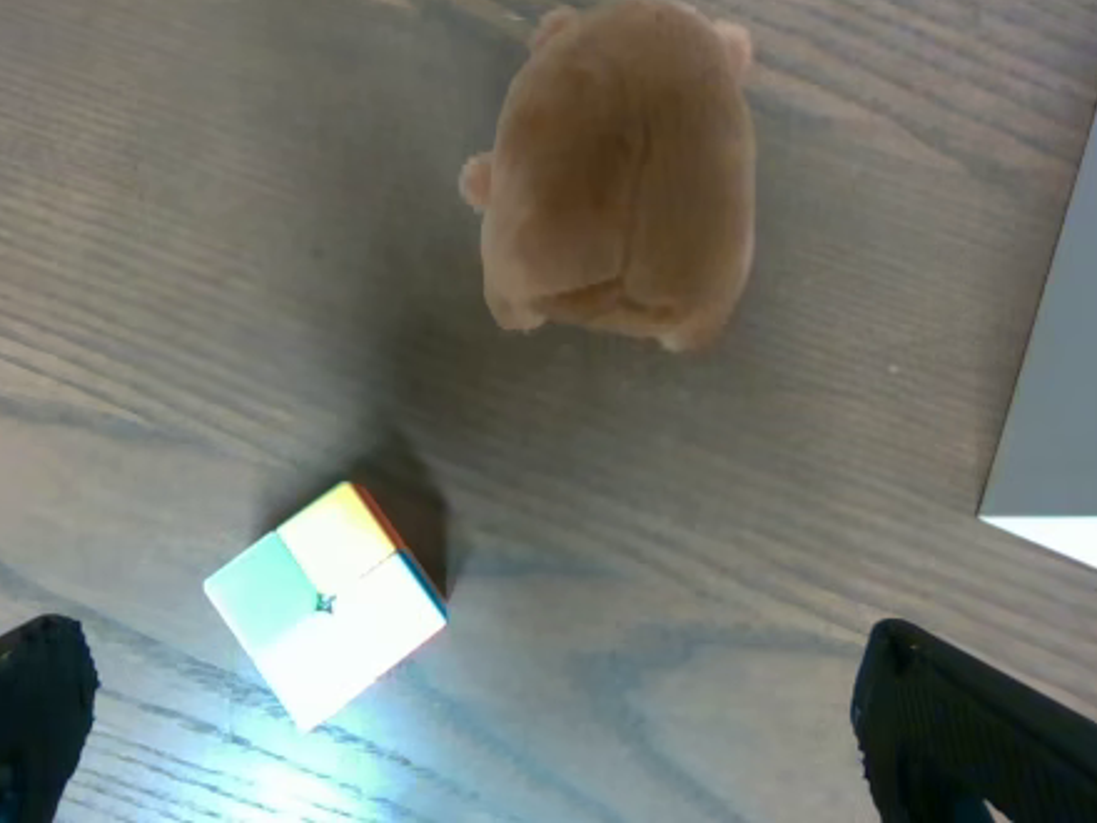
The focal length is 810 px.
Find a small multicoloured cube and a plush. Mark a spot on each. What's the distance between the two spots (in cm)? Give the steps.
Small multicoloured cube: at (325, 597), depth ≈ 22.3 cm
Plush: at (609, 188), depth ≈ 22.3 cm
Difference across the image ≈ 13.7 cm
Depth difference = 22.3 - 22.3 = 0.0 cm
Distance = sqrt(difference across the image^2 + depth difference^2) = sqrt(13.7^2 + 0.0^2) = 13.7 cm
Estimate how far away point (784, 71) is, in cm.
31.3
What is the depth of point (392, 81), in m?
0.307
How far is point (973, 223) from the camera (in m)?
0.304
